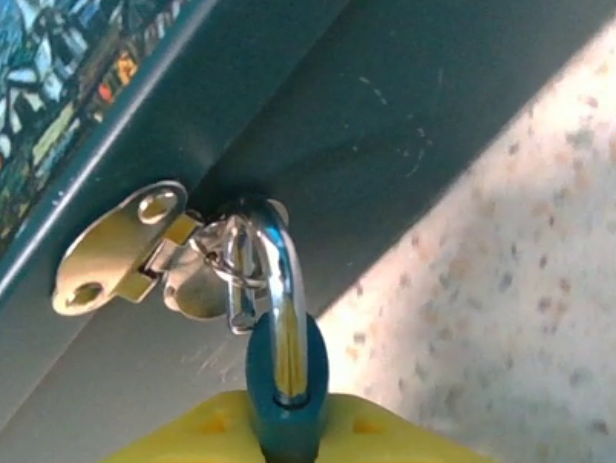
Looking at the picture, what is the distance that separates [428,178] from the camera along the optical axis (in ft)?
0.379

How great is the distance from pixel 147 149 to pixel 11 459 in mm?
70

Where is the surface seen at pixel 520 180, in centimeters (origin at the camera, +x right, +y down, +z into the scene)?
(4.1, -1.0, 11.6)

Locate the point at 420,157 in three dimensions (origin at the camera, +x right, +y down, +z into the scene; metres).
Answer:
(0.020, -0.013, 0.108)

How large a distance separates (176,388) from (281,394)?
5.2 centimetres

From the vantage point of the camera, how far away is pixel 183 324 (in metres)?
0.104

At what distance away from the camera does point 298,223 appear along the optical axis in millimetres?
100

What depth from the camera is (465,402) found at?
114 millimetres

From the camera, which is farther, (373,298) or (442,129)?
(373,298)

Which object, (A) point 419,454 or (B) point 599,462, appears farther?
(B) point 599,462

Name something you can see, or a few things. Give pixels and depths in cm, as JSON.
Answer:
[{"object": "key", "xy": [287, 377], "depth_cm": 7.4}, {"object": "padlock", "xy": [199, 282], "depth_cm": 9.1}]

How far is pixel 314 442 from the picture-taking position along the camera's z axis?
0.076 meters

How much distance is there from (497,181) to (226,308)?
59 millimetres

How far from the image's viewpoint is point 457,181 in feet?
0.403

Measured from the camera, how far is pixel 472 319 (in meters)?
0.116

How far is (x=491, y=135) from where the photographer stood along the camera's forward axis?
0.117 meters

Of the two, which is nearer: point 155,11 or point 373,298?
point 155,11

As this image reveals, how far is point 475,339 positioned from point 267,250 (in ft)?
0.185
